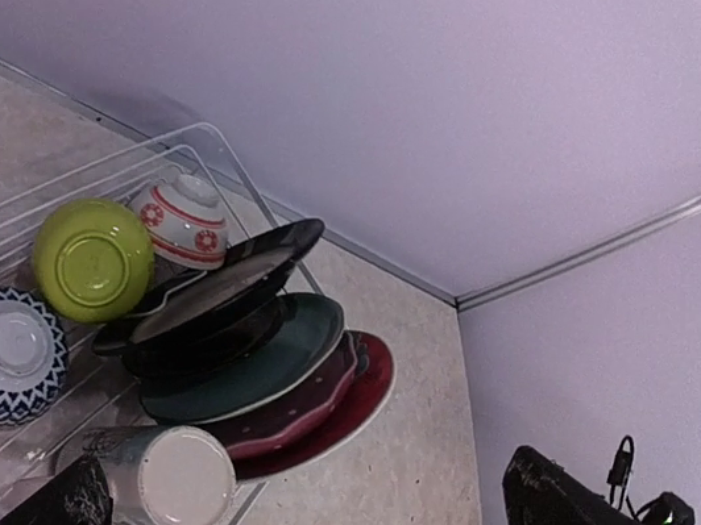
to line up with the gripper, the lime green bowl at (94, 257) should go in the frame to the right.
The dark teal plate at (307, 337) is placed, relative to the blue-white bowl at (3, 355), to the right in this shot.
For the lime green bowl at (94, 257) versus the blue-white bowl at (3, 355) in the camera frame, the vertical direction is up.
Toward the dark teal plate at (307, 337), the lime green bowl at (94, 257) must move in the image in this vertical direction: down.
